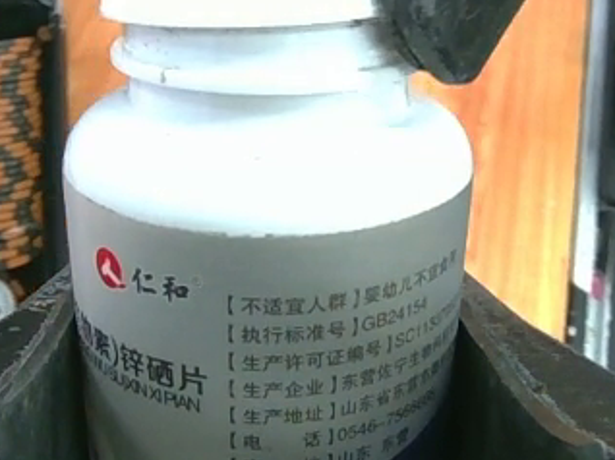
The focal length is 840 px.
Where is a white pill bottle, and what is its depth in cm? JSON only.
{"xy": [267, 169], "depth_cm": 8.5}
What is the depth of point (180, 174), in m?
0.086
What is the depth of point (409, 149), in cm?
9.0
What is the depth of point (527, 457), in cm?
8.1
